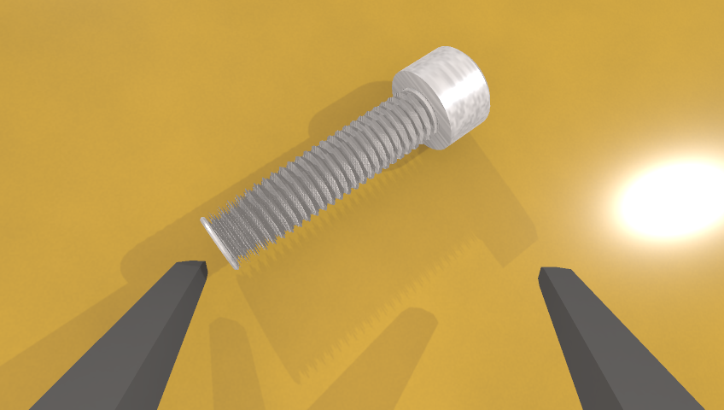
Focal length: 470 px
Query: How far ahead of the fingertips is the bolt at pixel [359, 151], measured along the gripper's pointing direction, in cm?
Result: 2.0 cm
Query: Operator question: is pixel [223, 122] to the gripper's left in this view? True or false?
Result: true
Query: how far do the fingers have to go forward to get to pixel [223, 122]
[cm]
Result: 3.7 cm
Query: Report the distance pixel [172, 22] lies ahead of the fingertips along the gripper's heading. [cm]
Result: 5.7 cm
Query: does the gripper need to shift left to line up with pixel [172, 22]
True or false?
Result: true
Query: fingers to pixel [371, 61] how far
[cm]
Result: 6.9 cm
